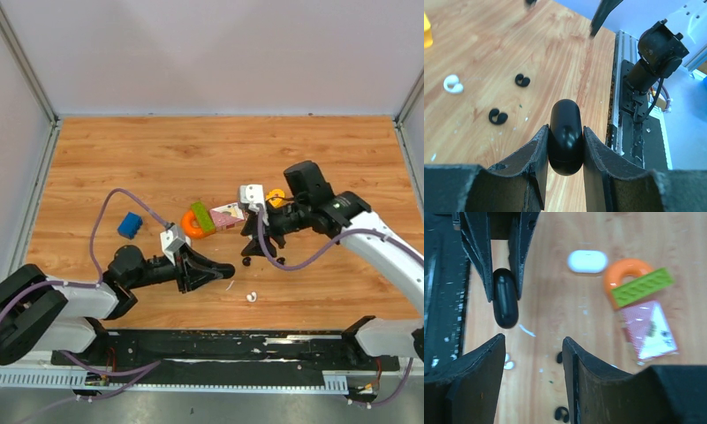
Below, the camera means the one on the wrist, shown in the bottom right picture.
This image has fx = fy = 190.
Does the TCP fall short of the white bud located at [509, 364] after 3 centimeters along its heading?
Yep

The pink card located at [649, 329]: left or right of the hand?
right

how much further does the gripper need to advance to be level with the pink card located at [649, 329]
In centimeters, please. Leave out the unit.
9.7

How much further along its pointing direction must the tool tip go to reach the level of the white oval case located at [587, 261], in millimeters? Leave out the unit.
199

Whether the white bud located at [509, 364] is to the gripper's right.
Nope

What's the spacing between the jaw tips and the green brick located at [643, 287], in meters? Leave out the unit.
0.242

